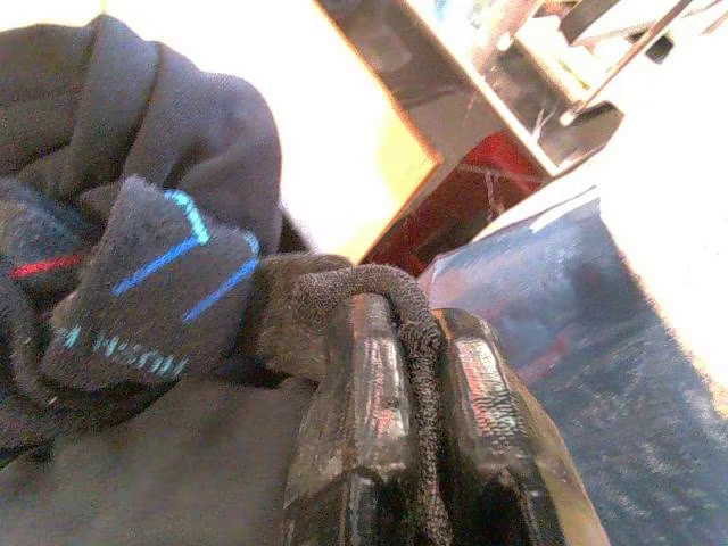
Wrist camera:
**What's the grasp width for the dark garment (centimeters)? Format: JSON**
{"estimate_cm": 4.0}

